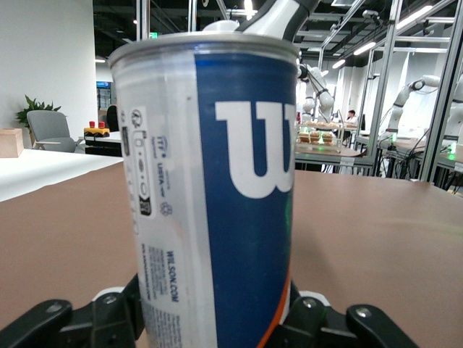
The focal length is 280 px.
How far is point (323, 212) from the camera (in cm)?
66.1
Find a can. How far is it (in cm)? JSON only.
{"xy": [206, 99], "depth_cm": 8.3}
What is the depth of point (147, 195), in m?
0.093
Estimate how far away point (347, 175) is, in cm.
109.0
